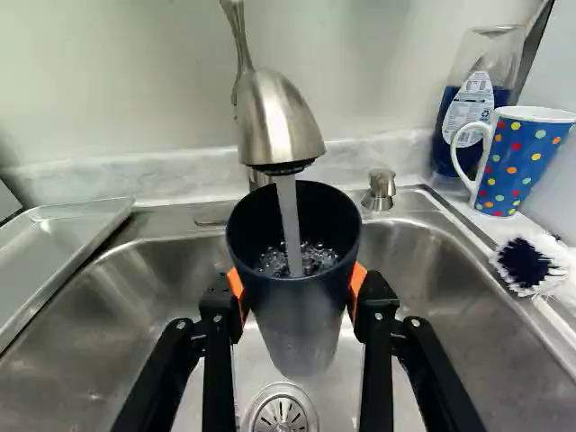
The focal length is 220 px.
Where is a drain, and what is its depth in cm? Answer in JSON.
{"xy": [282, 416], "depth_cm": 32.7}
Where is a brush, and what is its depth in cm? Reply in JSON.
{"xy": [529, 263], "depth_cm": 20.7}
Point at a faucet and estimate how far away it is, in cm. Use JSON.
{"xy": [276, 121], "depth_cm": 11.7}
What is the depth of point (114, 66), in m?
0.336
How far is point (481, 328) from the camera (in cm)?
25.2
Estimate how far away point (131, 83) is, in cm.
35.2
